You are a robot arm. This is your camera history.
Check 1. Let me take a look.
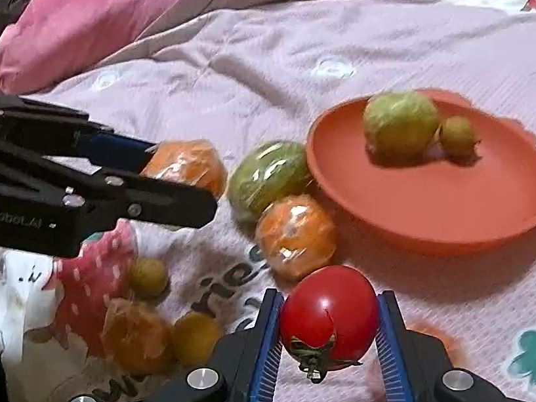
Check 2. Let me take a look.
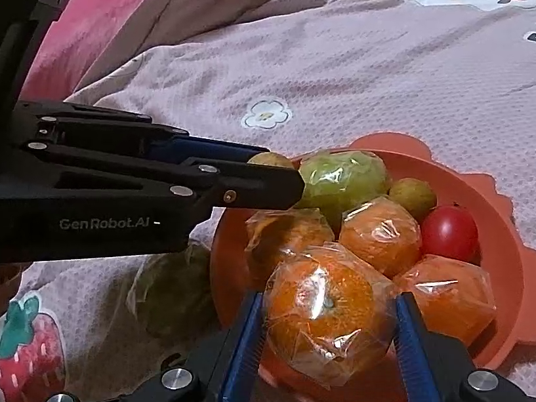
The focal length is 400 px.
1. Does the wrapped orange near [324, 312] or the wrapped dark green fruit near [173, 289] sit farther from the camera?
The wrapped dark green fruit
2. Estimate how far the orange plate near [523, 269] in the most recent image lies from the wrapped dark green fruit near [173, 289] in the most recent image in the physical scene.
150 mm
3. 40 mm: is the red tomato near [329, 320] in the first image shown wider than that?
No
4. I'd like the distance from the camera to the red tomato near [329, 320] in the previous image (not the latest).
103 mm
